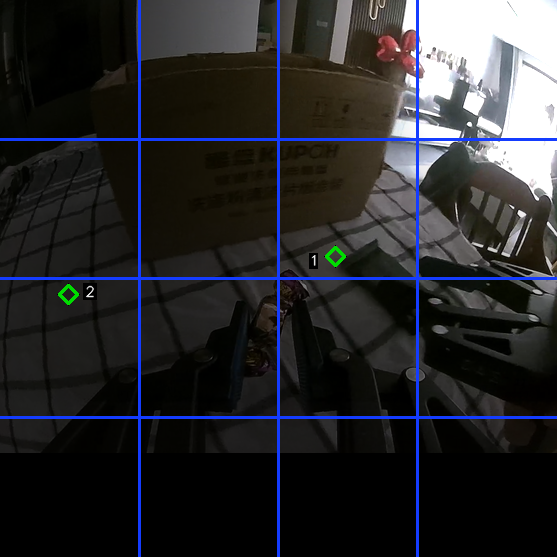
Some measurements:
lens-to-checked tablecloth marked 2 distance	15.7 cm
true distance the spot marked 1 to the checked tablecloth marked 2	24.6 cm
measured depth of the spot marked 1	22.3 cm
